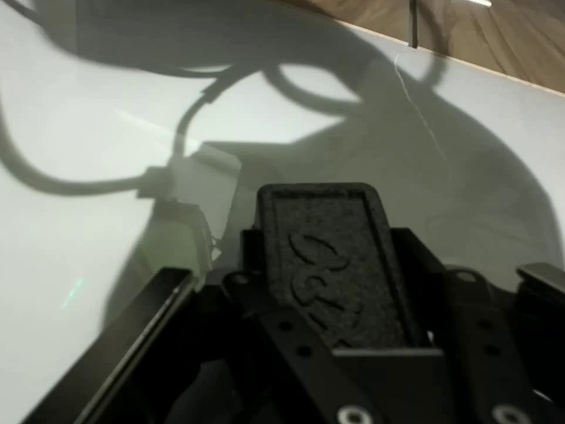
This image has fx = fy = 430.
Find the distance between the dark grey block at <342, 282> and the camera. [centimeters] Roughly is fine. It's roughly 14 centimeters from the lens.
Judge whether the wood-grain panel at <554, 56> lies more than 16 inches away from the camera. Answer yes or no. yes
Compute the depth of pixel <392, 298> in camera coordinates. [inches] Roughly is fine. The camera is 6 inches from pixel <392, 298>.
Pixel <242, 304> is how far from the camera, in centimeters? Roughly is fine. The camera is 11 centimeters from pixel <242, 304>.
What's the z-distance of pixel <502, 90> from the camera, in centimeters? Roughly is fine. Around 48 centimeters.
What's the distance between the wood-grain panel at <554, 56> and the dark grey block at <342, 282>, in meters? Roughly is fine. Looks like 0.61 meters.
